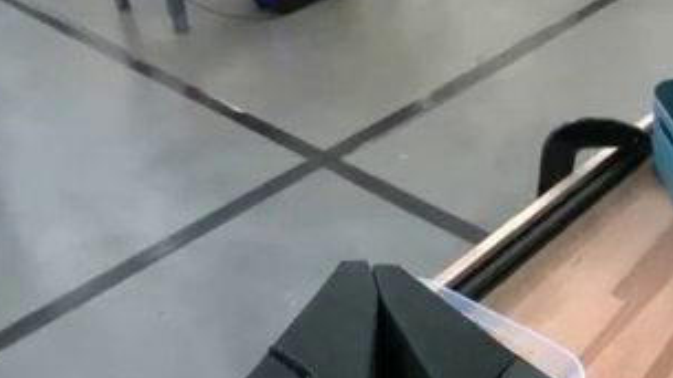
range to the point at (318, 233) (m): 2.1
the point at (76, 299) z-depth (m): 1.9
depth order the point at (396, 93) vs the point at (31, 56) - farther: point at (31, 56)
